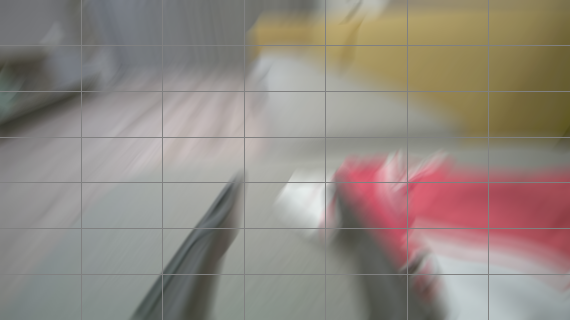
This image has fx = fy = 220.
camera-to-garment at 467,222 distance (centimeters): 19.0
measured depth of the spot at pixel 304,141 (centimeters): 59.3
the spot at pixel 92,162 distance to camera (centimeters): 111.9
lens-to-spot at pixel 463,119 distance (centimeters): 69.7
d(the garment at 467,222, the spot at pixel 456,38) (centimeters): 82.8
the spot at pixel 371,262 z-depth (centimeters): 6.6
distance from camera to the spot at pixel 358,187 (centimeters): 24.7
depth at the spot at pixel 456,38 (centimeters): 70.7
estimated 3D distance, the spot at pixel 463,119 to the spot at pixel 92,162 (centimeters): 166.9
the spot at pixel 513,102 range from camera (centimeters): 57.0
